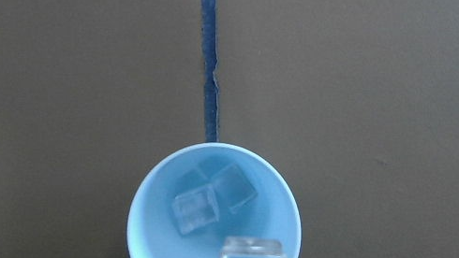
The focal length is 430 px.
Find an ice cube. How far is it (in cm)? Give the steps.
Position in the image: (195, 206)
Edges: (175, 216), (216, 202)
Span in the image = √((216 - 175)² + (216 - 202)²) = 43 px
Physical span ≈ 2.6 cm
Depth = focal length · physical span / span in the image = 430 · 2.6 / 43 = 26.0 cm
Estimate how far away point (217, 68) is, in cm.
28.4
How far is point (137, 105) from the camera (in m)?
0.283
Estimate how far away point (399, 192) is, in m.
0.274
